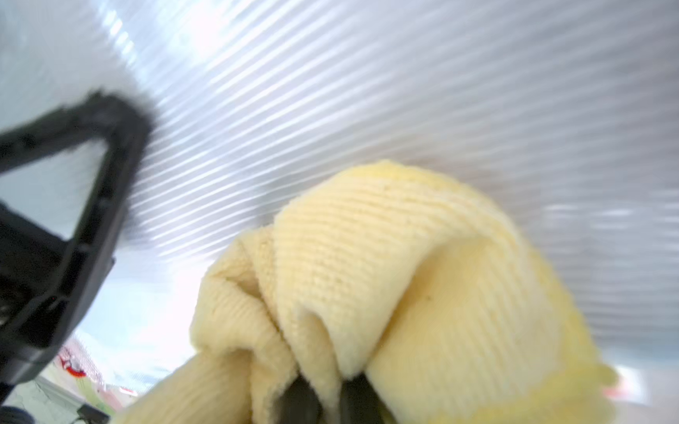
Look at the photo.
How far back from the lens is the surface at column 510, row 169 (mm)?
Answer:
64 millimetres
What's the depth to the surface at column 160, row 394 (mm)?
Answer:
66 millimetres
Which is nearer to the camera, would you say: the surface at column 78, row 413 or the surface at column 108, row 225?
Answer:
The surface at column 108, row 225
Quick one: depth of the surface at column 235, row 116 (mm)?
Answer:
80 millimetres
Could you estimate how far the surface at column 84, row 35 is from the camera (mm)?
Answer:
85 millimetres
